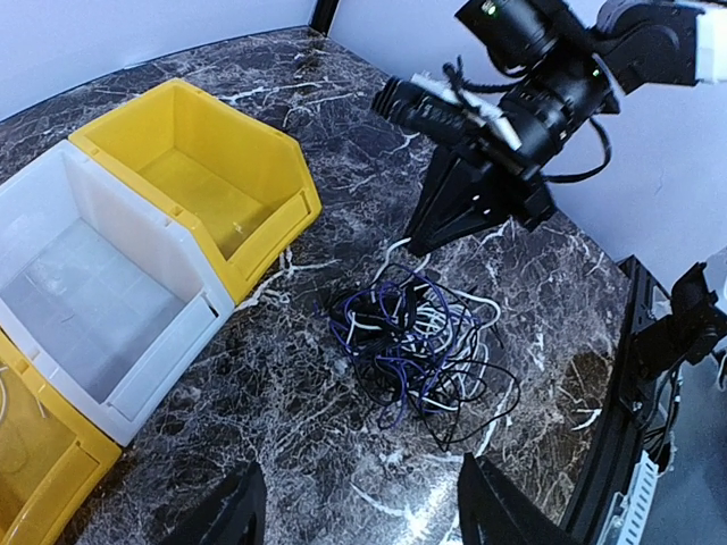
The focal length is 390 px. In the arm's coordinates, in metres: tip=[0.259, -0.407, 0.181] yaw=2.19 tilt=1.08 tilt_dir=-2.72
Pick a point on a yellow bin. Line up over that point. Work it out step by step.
Yellow bin: at (210, 165)
Spot straight below the gripper: (276, 500)
Error right in the image ≈ -0.095 m
Error up in the image ≈ 0.275 m
Image right, in the arm's axes = (cos(yaw), sin(yaw)) = (cos(2.19), sin(2.19)) = (-0.580, 0.814)
Image up, in the arm's axes = (-sin(yaw), cos(yaw)) = (-0.814, -0.580)
Move = error right * image right + error up * image up = -0.095 * (-0.580, 0.814) + 0.275 * (-0.814, -0.580) = (-0.169, -0.237) m
Target = tip + move = (0.259, -0.407) + (-0.169, -0.237) = (0.090, -0.644) m
Distance to move = sqrt((-0.169)^2 + (-0.237)^2) = 0.291 m
Lined up to begin with (within 0.02 m)? 0.291 >= 0.02, so no
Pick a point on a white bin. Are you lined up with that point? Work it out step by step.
White bin: at (115, 300)
Spot straight below the gripper: (276, 500)
Error right in the image ≈ -0.136 m
Error up in the image ≈ 0.124 m
Image right, in the arm's axes = (cos(yaw), sin(yaw)) = (cos(2.19), sin(2.19)) = (-0.580, 0.814)
Image up, in the arm's axes = (-sin(yaw), cos(yaw)) = (-0.814, -0.580)
Move = error right * image right + error up * image up = -0.136 * (-0.580, 0.814) + 0.124 * (-0.814, -0.580) = (-0.022, -0.183) m
Target = tip + move = (0.259, -0.407) + (-0.022, -0.183) = (0.237, -0.590) m
Distance to move = sqrt((-0.022)^2 + (-0.183)^2) = 0.184 m
Lined up (within 0.02 m)? 0.184 >= 0.02, so no
